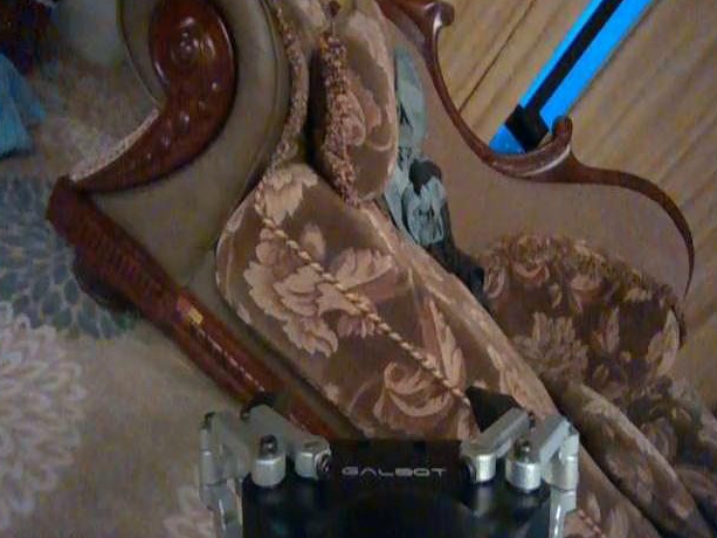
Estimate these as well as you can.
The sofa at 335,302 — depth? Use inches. The sofa at 335,302 sits about 26.0 inches away.
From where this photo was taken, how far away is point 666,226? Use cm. Its depth is about 154.3 centimeters.
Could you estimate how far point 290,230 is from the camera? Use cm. 64.5 centimeters from the camera.
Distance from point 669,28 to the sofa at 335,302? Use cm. Estimated: 209.9 centimeters.
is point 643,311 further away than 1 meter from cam Yes
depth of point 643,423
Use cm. Around 131.9 centimeters.
